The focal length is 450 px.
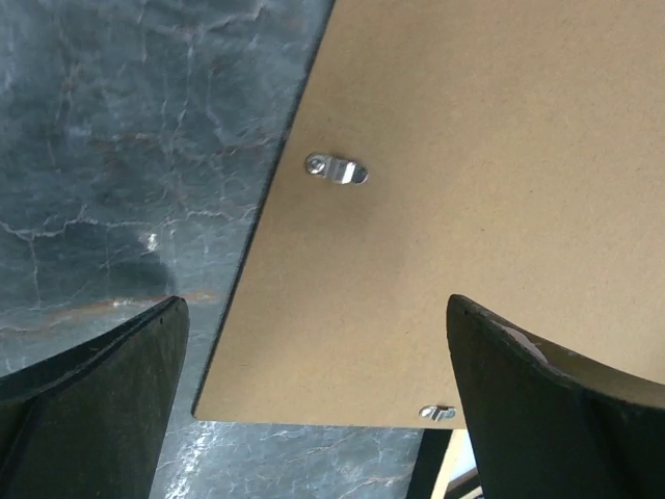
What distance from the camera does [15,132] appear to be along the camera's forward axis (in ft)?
0.36

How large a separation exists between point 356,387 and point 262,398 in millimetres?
43

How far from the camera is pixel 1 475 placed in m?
0.06

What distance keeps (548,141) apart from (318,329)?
120 mm

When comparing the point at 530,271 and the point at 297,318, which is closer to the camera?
the point at 297,318

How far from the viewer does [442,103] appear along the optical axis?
162mm

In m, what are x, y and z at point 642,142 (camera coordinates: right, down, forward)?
(0.137, -0.047, 0.201)

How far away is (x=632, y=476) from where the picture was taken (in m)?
0.06

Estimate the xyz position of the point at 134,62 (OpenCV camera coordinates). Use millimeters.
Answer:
(-52, -49, 116)

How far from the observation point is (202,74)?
126 millimetres

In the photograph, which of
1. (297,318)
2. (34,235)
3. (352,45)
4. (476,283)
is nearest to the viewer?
(34,235)

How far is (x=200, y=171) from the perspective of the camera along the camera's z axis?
139 millimetres

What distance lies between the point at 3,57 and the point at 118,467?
0.319ft

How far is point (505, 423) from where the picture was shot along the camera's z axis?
10.2cm

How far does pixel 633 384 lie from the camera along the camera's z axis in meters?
0.08

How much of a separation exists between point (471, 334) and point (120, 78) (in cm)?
11.7

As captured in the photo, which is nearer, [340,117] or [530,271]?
[340,117]

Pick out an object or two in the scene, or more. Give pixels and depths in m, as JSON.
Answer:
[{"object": "board", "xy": [519, 188], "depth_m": 0.188}]
